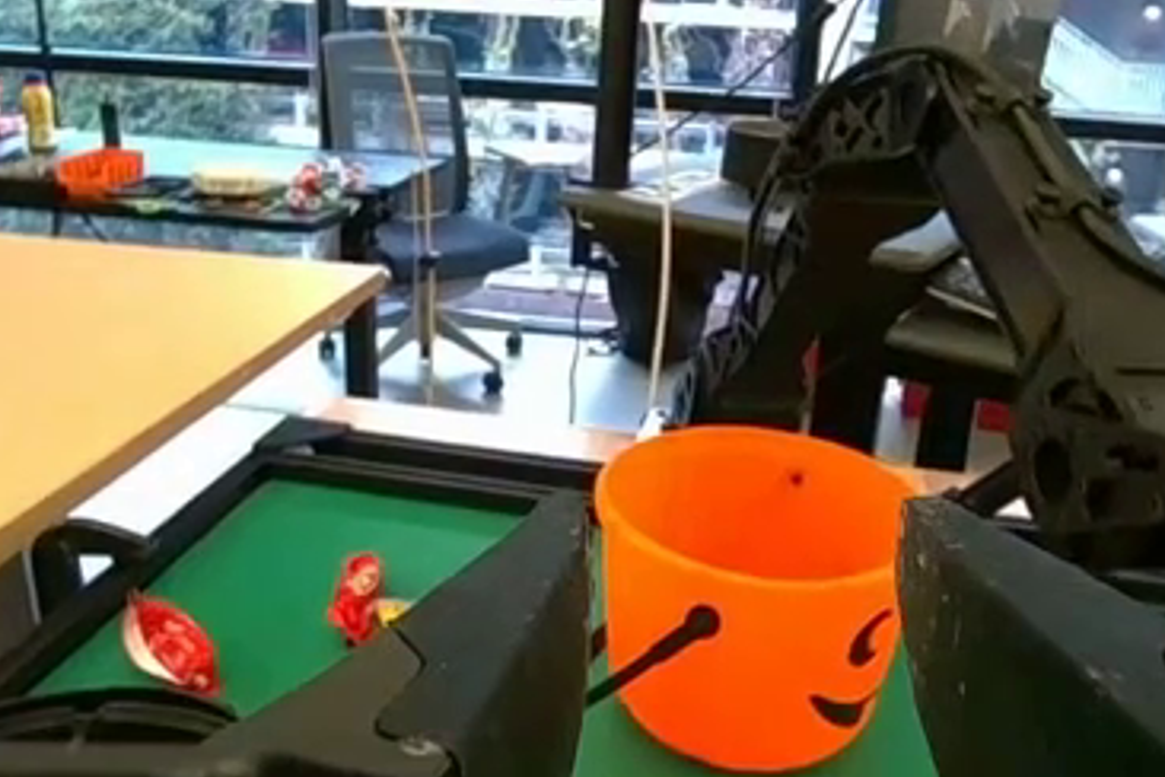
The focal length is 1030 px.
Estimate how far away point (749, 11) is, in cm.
324.4
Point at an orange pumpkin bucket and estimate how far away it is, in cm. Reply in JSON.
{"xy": [752, 628], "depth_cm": 47.7}
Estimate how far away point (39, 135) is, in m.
2.409
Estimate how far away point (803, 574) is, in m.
0.627
